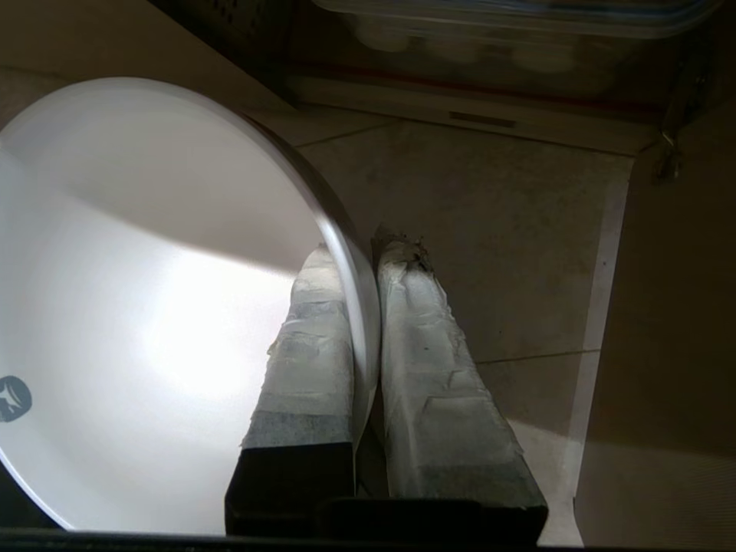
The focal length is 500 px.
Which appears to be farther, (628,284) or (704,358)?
(628,284)

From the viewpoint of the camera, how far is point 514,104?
52.0 cm

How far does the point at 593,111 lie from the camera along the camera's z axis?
50.6 centimetres

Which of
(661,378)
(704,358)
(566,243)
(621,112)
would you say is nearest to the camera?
(704,358)

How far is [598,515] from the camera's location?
507mm

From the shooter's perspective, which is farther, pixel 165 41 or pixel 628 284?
pixel 628 284

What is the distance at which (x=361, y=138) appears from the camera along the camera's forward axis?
667 mm

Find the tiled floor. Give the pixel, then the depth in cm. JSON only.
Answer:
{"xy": [504, 229], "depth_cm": 63.2}

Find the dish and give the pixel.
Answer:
[135, 307]

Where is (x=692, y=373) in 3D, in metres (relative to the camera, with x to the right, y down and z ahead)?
(0.209, 0.063, 0.339)

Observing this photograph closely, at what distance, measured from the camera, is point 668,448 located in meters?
0.361

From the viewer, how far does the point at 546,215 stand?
2.034ft

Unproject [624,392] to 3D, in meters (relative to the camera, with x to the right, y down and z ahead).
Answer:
(0.232, 0.106, 0.472)

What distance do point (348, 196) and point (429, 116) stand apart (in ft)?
0.503

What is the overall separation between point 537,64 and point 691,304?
22.2cm

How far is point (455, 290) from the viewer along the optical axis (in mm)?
646

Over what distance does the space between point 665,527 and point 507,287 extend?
0.324m

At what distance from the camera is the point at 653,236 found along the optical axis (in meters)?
0.456

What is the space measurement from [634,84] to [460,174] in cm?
22.8
